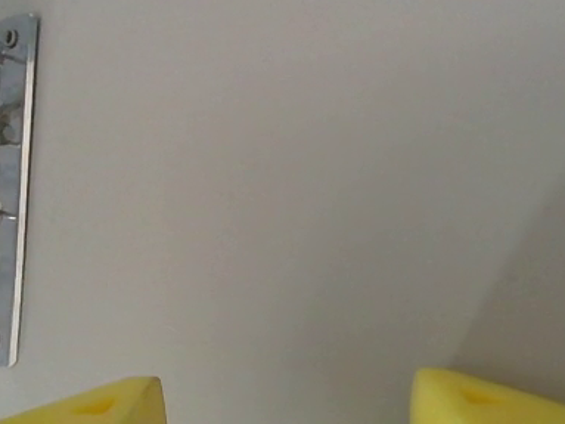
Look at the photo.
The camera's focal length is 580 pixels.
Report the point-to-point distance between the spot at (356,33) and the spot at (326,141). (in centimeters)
2.1
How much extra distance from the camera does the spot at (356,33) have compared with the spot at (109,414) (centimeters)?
2.9
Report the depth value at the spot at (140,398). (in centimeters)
8.2
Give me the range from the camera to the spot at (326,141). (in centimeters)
11.0
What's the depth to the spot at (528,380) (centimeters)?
8.8
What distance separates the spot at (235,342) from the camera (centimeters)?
11.9
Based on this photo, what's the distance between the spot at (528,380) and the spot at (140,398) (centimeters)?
5.7
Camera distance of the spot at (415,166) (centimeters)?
9.9
